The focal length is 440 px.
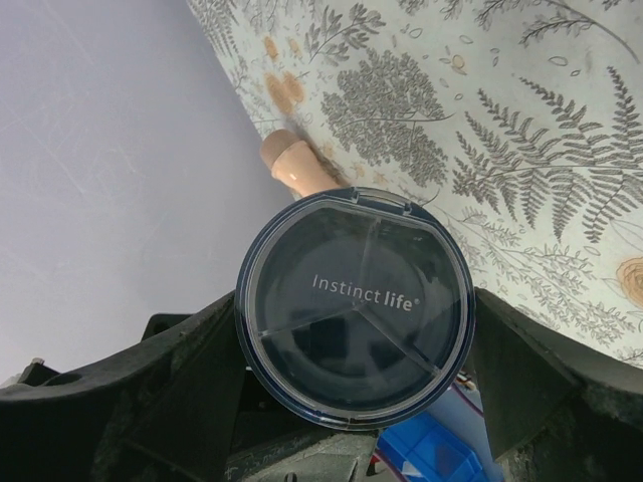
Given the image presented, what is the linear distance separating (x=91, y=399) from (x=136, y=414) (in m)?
0.012

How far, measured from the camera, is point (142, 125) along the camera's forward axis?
23.03 inches

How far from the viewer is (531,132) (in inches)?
8.57

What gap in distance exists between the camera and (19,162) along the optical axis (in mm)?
535

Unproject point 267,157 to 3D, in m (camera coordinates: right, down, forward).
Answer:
(-0.054, -0.085, 0.451)

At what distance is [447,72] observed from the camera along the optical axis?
241 mm

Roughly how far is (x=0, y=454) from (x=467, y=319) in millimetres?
111

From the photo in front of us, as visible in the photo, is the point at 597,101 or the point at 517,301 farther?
the point at 517,301

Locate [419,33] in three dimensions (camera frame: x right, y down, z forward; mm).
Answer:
(55, -117, 241)

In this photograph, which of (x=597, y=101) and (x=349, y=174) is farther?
(x=349, y=174)

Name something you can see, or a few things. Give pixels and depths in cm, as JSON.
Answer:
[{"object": "shallow round dark-blue jar", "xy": [355, 301], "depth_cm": 13.5}]

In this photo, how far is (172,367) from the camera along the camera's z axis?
0.293 feet

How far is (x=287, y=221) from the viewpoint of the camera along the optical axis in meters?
0.139

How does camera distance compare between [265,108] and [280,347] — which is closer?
[280,347]

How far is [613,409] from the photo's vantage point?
0.058 metres

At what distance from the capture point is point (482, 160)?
26.0 cm

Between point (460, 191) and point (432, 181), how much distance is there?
2.8 centimetres

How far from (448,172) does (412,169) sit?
40mm
